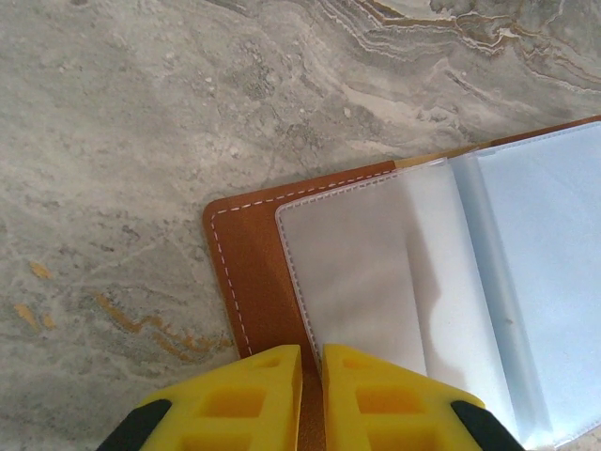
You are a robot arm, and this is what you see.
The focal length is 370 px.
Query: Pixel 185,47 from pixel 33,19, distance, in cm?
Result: 3.2 cm
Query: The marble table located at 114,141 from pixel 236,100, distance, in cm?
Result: 3.2 cm
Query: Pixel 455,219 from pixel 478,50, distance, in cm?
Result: 7.1 cm
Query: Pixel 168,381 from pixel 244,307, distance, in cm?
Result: 2.4 cm
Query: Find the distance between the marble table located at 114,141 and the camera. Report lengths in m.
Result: 0.086 m
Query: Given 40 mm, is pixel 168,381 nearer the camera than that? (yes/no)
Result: no
